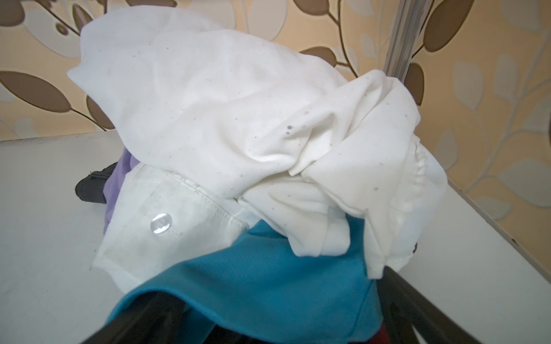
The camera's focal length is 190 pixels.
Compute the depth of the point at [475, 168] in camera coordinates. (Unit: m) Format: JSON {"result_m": 0.287}
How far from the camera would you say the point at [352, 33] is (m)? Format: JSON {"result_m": 0.385}
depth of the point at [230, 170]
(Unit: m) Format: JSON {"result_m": 0.113}
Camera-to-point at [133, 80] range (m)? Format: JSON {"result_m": 0.151}
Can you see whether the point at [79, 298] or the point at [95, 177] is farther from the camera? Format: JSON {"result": "point at [95, 177]"}
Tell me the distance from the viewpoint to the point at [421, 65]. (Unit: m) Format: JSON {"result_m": 0.371}
